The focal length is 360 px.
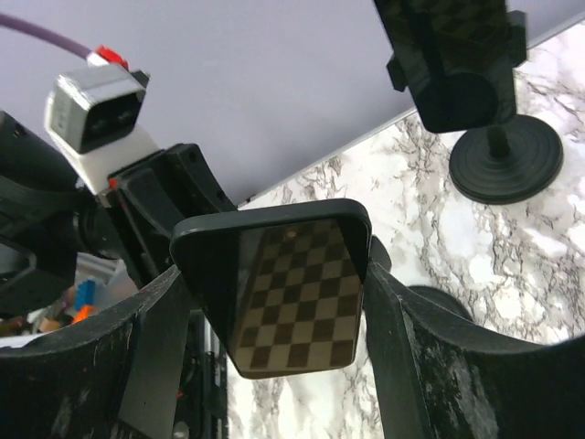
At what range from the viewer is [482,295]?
0.359m

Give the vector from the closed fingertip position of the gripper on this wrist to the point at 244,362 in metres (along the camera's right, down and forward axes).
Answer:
(-0.019, 0.050, 0.027)

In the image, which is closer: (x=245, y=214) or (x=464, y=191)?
(x=245, y=214)

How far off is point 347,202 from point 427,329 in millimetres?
53

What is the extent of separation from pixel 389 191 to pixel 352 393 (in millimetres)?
251

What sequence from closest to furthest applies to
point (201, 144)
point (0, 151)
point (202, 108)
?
point (0, 151) < point (202, 108) < point (201, 144)

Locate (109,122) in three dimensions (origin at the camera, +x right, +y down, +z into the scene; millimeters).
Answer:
(-108, -57, 206)

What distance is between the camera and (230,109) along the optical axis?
0.526 meters

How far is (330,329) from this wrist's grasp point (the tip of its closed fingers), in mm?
38

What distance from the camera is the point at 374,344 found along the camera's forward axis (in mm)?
123

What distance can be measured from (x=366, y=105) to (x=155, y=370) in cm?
52.0

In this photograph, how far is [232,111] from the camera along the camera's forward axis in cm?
53.0

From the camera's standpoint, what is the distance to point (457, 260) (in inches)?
15.28

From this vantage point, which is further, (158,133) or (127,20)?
(158,133)

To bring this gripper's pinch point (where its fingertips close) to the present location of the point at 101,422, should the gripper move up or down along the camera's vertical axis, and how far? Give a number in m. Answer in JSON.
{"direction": "down", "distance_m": 0.023}

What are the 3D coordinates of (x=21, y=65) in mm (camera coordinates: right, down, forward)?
(-339, -193, 440)

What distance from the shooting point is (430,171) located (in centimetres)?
45.4

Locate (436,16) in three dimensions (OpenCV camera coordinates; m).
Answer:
(0.089, -0.129, 0.223)

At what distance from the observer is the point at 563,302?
12.60 inches

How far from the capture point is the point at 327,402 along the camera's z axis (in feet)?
1.311

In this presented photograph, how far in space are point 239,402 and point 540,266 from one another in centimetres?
38.2

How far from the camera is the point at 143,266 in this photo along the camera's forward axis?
239 millimetres

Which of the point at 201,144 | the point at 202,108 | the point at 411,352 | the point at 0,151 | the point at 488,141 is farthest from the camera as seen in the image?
the point at 201,144

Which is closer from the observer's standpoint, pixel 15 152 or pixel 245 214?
pixel 245 214

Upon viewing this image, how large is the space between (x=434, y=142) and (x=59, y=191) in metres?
0.421

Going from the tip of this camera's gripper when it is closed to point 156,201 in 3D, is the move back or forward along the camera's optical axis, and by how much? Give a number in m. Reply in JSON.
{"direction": "forward", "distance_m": 0.066}

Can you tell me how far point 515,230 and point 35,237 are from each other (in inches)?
17.22
